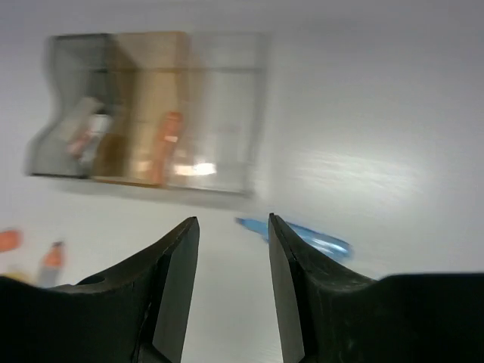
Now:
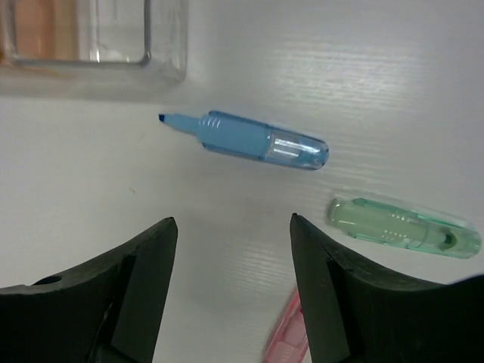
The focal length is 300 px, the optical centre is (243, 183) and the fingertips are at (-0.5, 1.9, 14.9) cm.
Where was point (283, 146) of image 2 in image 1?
[319, 244]
